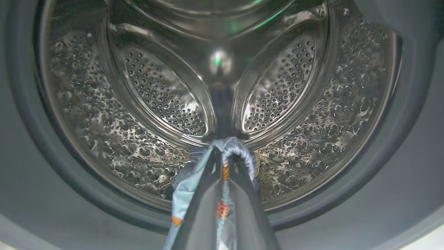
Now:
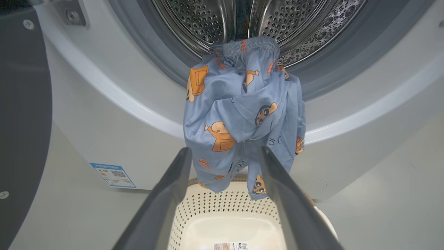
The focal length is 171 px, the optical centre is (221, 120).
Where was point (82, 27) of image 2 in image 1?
out of view
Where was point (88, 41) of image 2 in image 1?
out of view
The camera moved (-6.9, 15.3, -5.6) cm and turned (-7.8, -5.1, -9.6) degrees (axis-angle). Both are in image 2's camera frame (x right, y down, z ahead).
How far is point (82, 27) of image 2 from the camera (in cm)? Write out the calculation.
Same point in image 1: out of view, so can't triangulate
Depth ≈ 16.6 cm
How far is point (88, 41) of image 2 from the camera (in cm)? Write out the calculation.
Same point in image 1: out of view, so can't triangulate
Depth ≈ 17.7 cm
